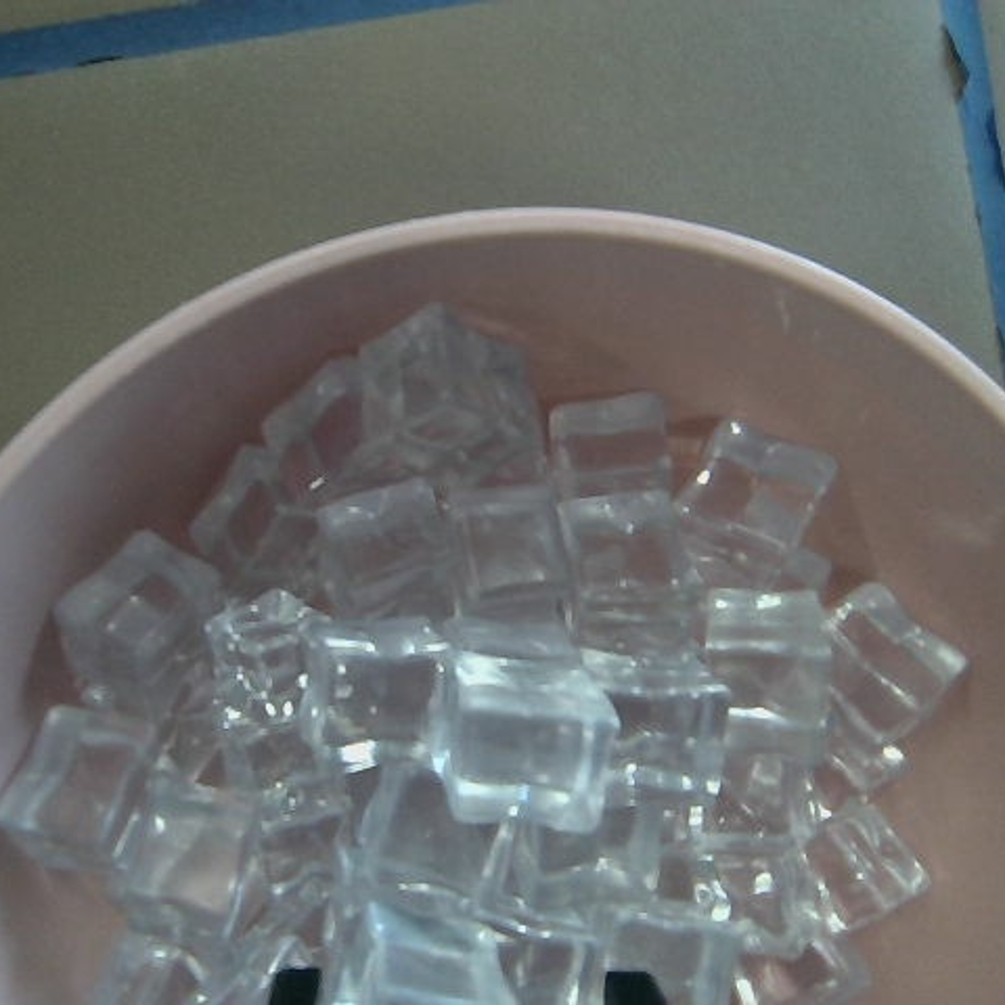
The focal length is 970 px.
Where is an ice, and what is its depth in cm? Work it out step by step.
Position in the image: (65, 807)
Endpoints: (41, 861), (104, 713)
Apparent size = √((104 - 41)² + (861 - 713)²) = 161 px
Physical size ≈ 2.8 cm
Depth = focal length · physical size / apparent size = 970 · 2.8 / 161 = 16.9 cm
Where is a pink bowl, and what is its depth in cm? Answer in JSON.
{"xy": [622, 302], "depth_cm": 15.7}
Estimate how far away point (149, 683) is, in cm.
17.9
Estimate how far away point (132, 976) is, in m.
0.179
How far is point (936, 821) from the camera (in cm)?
19.0
